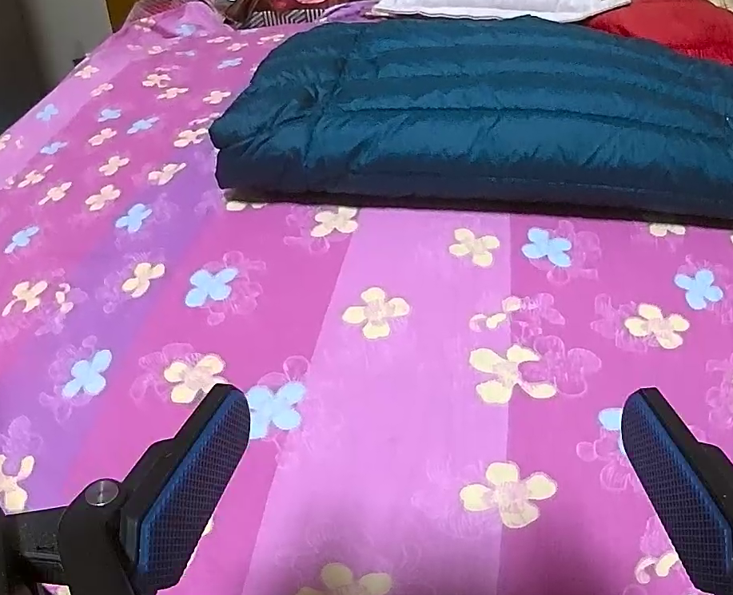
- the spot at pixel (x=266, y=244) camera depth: 36 centimetres
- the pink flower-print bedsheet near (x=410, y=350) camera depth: 29 centimetres
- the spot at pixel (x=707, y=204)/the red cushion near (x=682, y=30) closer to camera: the spot at pixel (x=707, y=204)
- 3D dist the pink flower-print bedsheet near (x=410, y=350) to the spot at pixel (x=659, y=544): 18 centimetres
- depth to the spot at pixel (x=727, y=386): 24 centimetres
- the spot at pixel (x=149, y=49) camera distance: 75 centimetres
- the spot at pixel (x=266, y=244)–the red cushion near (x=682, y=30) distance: 72 centimetres
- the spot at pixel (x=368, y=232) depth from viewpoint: 36 centimetres
